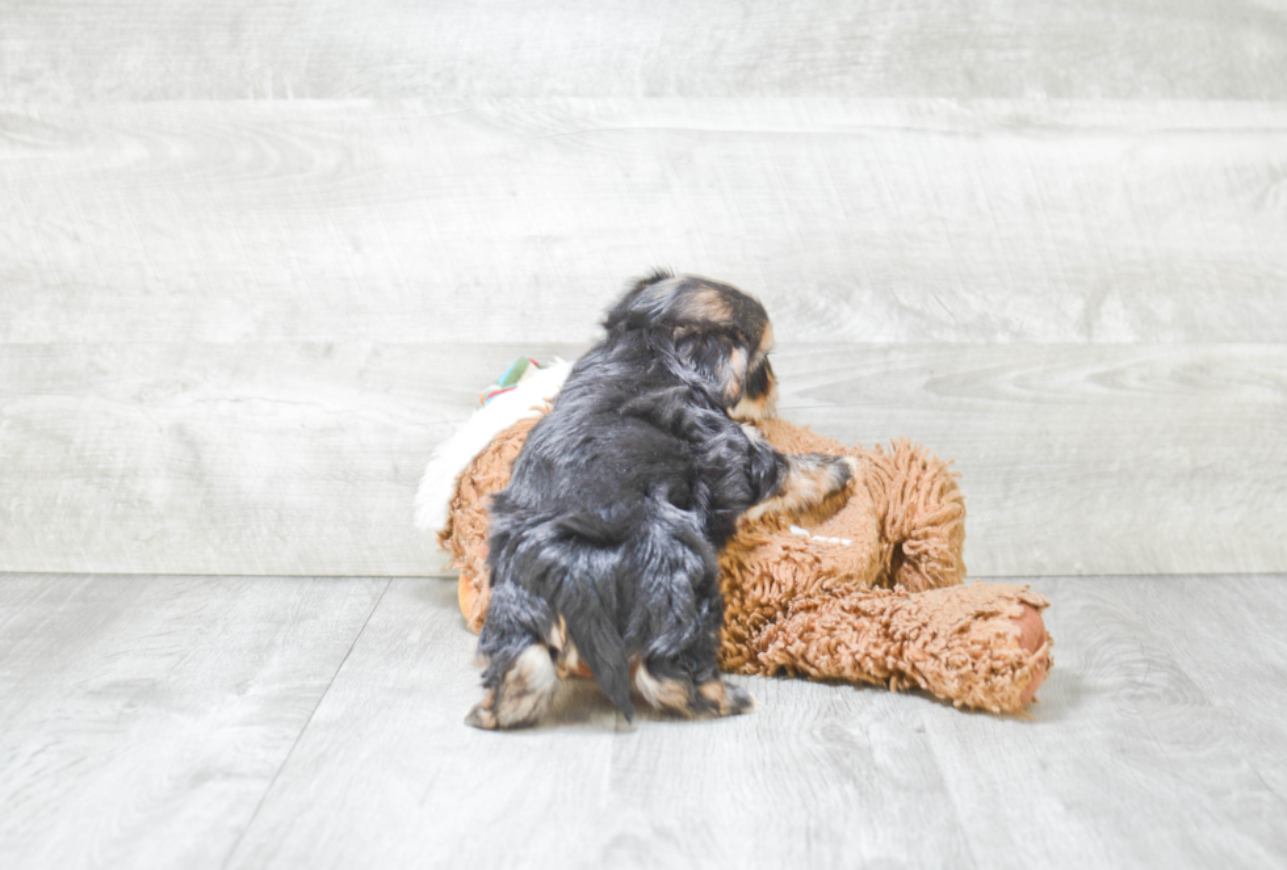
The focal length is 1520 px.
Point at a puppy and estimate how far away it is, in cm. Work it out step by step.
Pixel: (638, 508)
Edges: (528, 725), (729, 288)
Size in the image = √((729 - 528)² + (725 - 288)²) = 481 px
Real size ≈ 23.7 cm
Depth = focal length · real size / size in the image = 1520 · 23.7 / 481 = 74.9 cm
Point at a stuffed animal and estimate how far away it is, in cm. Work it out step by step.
Pixel: (801, 568)
Edges: (428, 469), (1048, 637)
Size in the image = √((1048 - 428)² + (637 - 469)²) = 642 px
Real size ≈ 33.8 cm
Depth = focal length · real size / size in the image = 1520 · 33.8 / 642 = 80.0 cm
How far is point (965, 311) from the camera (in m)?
0.942
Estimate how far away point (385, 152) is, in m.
0.930
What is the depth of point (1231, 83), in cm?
92.9
